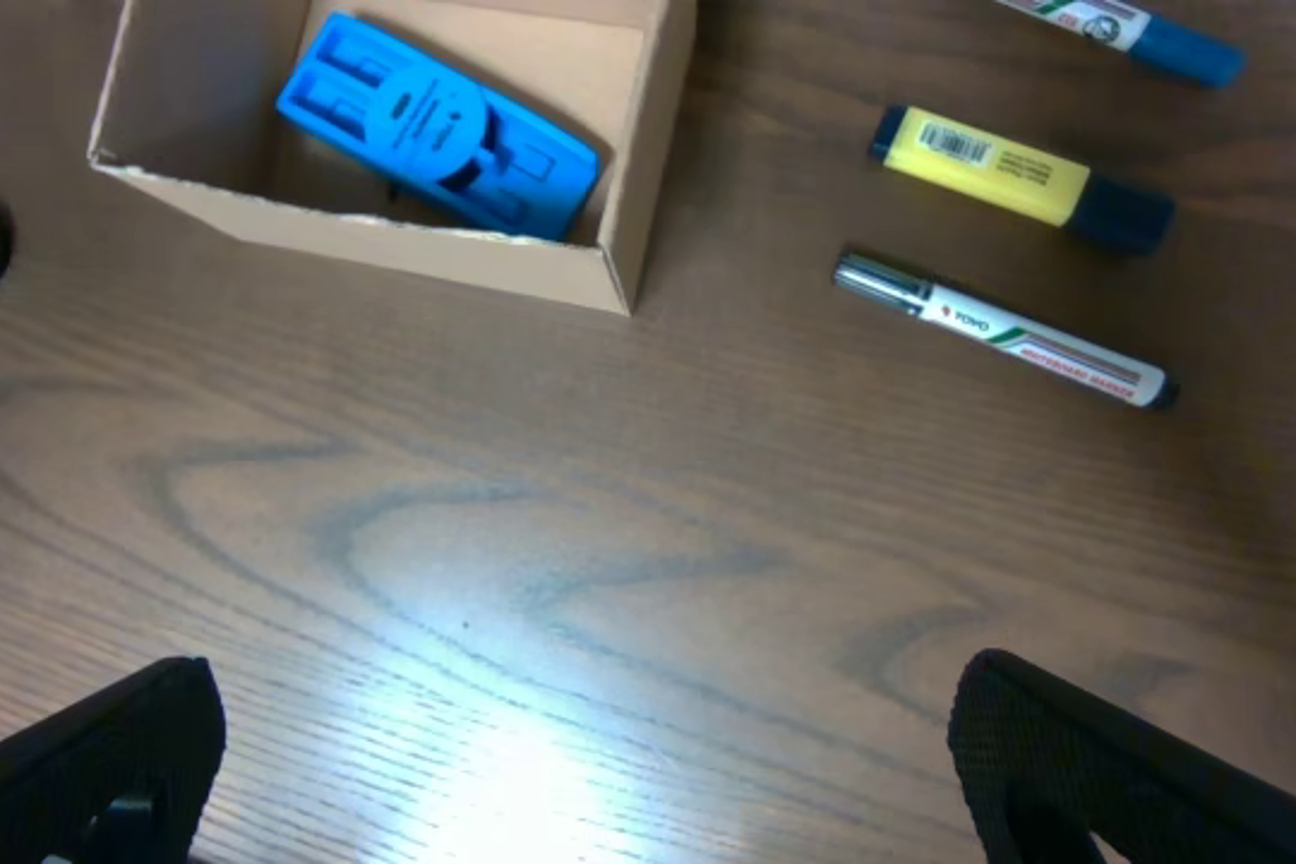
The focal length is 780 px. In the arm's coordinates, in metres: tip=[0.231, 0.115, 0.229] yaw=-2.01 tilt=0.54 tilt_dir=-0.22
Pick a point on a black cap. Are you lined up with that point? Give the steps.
Black cap: pixel (1122, 217)
Where the gripper would land: (655, 567)
Gap right in the image: about 0.182 m
Gap up in the image: about 0.140 m
Image right, in the arm's axes = (cos(yaw), sin(yaw)) = (cos(-2.01), sin(-2.01)) = (-0.425, -0.905)
Image up, in the arm's axes = (-sin(yaw), cos(yaw)) = (0.905, -0.425)
Move = gap right * image right + gap up * image up = 0.182 * (-0.425, -0.905) + 0.140 * (0.905, -0.425) = (0.049, -0.224) m
Goal = tip + move = (0.231, 0.115) + (0.049, -0.224) = (0.280, -0.109) m
Distance to move = sqrt(0.049^2 + (-0.224)^2) = 0.229 m
Lined up (within 0.02 m)? 0.229 >= 0.02, so no
